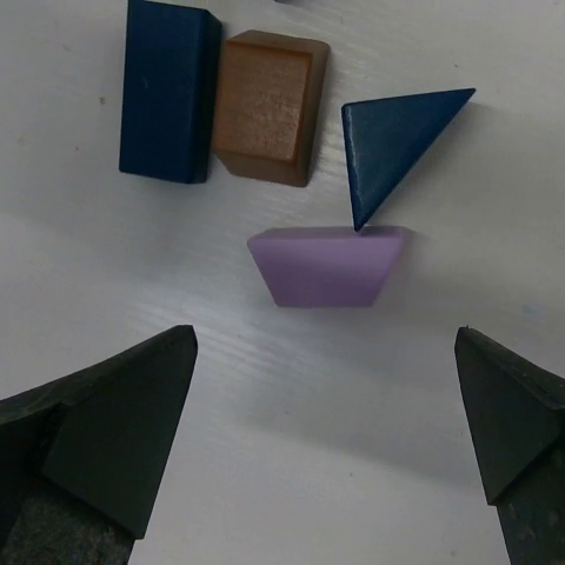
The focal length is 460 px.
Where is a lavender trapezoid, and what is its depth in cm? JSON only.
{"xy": [326, 266], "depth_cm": 15.3}
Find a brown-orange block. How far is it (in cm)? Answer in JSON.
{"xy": [264, 106], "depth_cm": 14.9}
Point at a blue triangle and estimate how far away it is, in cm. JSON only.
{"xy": [394, 135], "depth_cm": 14.2}
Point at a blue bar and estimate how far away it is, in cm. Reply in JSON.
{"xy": [166, 88], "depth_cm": 16.0}
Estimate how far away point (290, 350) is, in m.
0.195
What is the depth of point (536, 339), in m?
0.181
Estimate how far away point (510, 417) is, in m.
0.101
